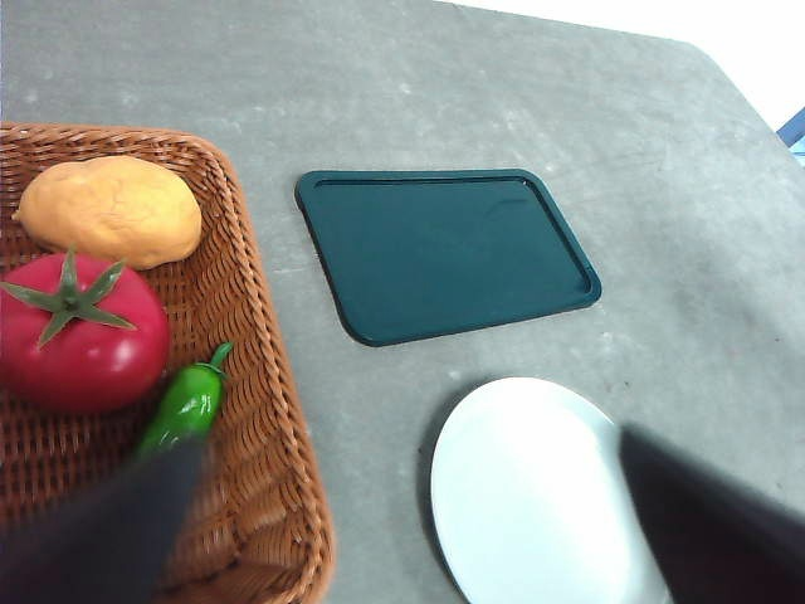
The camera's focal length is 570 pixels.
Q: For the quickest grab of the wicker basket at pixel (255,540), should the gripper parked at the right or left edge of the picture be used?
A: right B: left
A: B: left
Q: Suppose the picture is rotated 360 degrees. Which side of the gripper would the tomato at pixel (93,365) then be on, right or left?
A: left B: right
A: A: left
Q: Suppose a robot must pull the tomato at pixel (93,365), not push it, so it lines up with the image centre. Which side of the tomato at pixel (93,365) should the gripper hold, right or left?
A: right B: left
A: A: right
